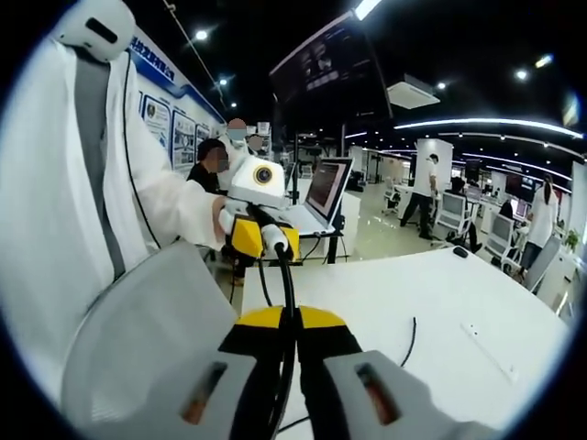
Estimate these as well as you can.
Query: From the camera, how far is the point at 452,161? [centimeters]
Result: 432.5 cm.
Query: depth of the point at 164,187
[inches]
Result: 11.7 in.
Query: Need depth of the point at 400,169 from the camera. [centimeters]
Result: 497.9 cm.
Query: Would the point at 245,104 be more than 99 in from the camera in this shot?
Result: Yes.
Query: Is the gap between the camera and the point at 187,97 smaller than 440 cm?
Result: Yes.
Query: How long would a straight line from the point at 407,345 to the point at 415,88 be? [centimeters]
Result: 323.2 cm.
